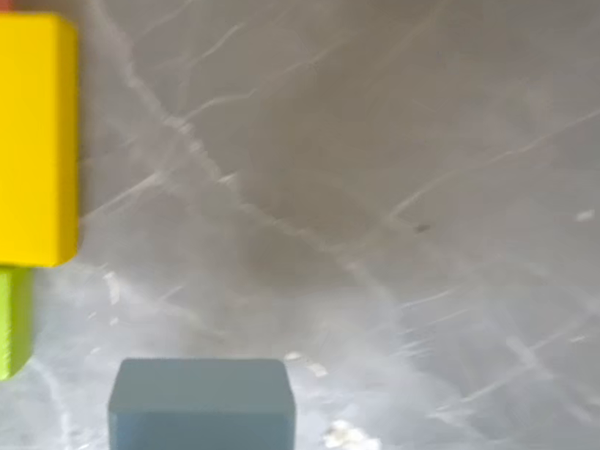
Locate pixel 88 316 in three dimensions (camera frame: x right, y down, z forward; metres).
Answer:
(-0.065, 0.026, 0.142)

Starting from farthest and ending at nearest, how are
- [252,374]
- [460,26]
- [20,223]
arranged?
1. [460,26]
2. [20,223]
3. [252,374]

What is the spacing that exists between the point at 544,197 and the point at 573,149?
0.013 m

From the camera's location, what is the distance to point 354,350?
153 millimetres

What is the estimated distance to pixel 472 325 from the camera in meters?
0.156

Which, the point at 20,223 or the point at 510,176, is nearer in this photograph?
the point at 20,223

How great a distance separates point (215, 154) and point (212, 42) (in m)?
0.029

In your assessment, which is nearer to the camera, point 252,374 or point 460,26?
point 252,374

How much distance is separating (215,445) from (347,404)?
0.088 metres

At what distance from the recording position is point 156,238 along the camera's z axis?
0.465ft

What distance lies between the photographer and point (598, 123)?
0.500 ft

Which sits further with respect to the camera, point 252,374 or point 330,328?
point 330,328

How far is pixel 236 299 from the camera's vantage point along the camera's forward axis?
0.482ft

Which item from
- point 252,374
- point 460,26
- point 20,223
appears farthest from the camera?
point 460,26

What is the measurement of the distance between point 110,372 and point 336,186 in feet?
0.284

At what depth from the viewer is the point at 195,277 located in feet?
0.474

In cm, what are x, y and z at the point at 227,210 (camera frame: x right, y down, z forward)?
(-2.2, -0.4, 14.3)

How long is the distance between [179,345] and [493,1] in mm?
123

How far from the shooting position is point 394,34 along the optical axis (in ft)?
0.468

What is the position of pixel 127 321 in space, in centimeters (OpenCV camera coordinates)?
(-5.3, 2.8, 14.4)

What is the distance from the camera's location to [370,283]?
15.1 centimetres

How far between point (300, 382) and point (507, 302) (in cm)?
6.2

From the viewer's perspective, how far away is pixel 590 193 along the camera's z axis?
0.155 m
